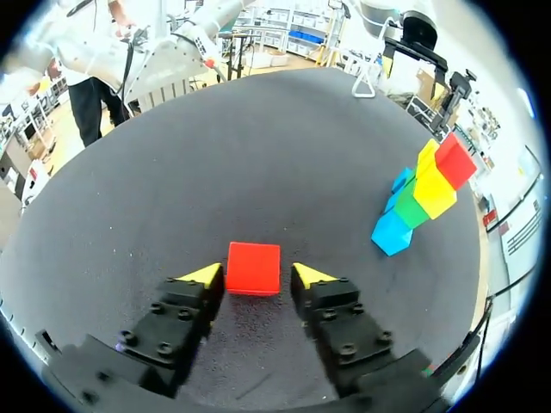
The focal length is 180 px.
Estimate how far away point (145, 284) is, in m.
0.106
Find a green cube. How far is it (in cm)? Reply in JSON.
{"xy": [408, 208], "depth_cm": 12.0}
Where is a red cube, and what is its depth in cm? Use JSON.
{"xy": [253, 262], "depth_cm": 10.0}
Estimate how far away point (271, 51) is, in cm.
251.1
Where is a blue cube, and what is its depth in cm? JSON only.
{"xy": [391, 236], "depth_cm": 13.2}
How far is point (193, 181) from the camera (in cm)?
16.1
